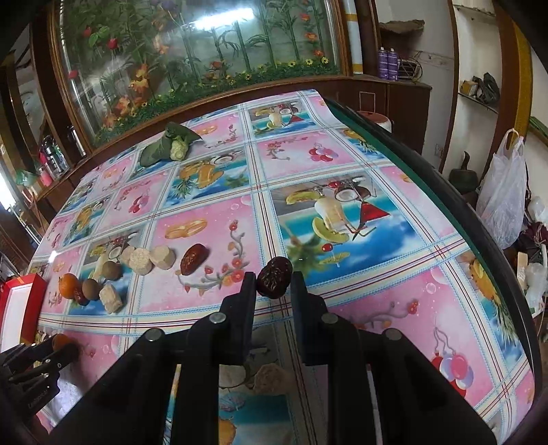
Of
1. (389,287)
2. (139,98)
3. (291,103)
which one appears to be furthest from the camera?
(139,98)

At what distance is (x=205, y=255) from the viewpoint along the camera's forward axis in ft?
0.631

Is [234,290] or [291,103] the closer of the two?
[234,290]

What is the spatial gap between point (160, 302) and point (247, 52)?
133.5 centimetres

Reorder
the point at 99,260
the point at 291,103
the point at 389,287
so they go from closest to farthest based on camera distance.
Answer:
the point at 389,287 → the point at 99,260 → the point at 291,103

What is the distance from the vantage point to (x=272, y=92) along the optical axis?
1.023 meters

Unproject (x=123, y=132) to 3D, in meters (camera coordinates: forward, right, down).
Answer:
(1.032, -0.970, -0.610)

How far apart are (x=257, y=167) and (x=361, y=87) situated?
1.203 m

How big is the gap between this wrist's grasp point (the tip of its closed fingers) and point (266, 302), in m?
0.030

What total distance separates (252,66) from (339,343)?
1.359 m

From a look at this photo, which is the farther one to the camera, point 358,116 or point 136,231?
point 358,116

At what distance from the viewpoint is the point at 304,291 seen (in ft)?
0.321

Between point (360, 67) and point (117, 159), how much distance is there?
1510mm

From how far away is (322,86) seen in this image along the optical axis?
1.026m

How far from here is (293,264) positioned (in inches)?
6.72

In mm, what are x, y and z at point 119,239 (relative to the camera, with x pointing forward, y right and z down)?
(236, -210, 19)

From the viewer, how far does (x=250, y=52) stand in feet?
3.062

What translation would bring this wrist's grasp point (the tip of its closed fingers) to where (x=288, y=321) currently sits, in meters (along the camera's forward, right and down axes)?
(0.008, 0.011, 0.030)

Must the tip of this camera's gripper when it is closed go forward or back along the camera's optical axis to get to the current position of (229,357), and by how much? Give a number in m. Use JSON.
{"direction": "back", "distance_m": 0.067}

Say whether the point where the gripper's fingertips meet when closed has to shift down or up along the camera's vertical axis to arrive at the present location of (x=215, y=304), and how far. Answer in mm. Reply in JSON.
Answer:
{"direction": "down", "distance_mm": 26}

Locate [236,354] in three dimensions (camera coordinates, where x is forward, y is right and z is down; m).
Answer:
(0.063, -0.012, 0.045)

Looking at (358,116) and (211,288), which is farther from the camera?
(358,116)

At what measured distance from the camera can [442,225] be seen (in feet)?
0.533

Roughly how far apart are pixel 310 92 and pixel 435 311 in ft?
1.651

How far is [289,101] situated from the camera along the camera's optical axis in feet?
1.396

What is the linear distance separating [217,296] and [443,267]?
193mm

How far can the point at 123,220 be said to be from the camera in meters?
0.266
